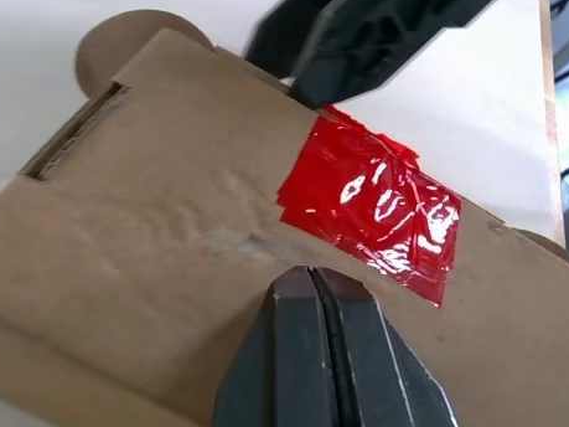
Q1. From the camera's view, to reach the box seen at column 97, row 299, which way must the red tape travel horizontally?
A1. Left.

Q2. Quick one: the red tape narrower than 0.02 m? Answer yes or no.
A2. No.

